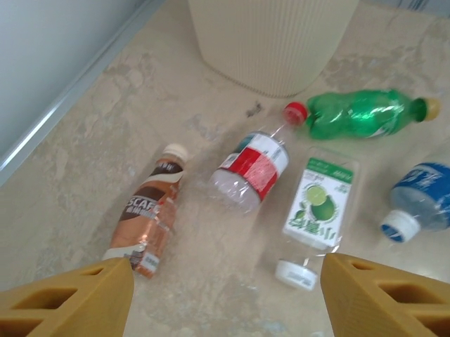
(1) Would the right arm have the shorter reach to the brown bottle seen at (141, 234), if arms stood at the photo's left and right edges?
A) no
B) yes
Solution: A
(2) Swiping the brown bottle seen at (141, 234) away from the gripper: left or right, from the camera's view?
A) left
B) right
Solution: A
